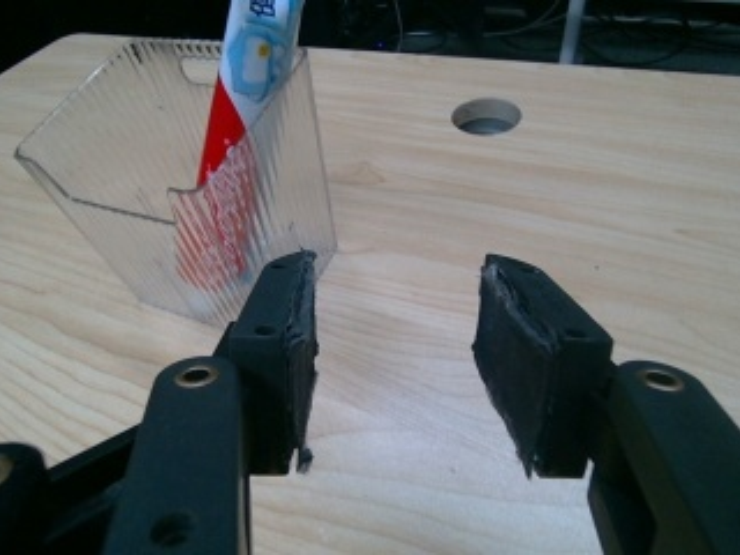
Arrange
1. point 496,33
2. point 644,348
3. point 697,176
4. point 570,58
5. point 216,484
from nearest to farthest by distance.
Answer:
point 216,484, point 644,348, point 697,176, point 570,58, point 496,33

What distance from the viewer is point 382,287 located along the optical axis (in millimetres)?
274

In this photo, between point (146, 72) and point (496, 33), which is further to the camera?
point (496, 33)

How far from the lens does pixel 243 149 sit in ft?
0.641

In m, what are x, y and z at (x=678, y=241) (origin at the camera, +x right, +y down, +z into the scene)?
(0.164, -0.019, 0.270)

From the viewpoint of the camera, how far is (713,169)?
0.993 ft

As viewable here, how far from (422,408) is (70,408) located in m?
0.176

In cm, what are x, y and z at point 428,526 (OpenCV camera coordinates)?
(2.3, 9.6, 19.4)

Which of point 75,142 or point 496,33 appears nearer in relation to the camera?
point 75,142

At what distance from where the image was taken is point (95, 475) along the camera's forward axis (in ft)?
0.210

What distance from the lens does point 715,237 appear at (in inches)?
10.56

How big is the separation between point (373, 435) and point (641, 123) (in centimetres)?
27.8

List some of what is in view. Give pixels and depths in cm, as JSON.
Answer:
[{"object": "holder", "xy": [179, 209], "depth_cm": 19.1}, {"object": "tube", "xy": [246, 102], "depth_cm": 19.6}]

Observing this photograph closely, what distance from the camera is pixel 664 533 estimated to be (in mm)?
54

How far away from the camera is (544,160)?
1.078 ft

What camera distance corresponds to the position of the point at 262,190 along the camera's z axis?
0.703 feet

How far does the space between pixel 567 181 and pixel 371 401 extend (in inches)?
7.34

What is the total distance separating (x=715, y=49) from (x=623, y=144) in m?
1.668
